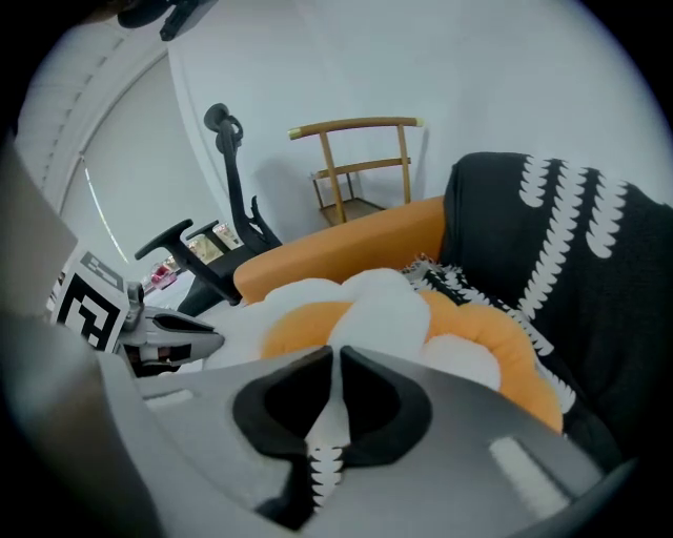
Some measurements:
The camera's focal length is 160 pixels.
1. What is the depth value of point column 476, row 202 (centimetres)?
25.5
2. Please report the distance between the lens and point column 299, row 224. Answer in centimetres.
113.2
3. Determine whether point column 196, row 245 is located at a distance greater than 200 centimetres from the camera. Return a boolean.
false
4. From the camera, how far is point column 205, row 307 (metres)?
0.554
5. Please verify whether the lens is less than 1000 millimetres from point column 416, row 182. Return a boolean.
true
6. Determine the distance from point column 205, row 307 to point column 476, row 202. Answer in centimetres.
94.7
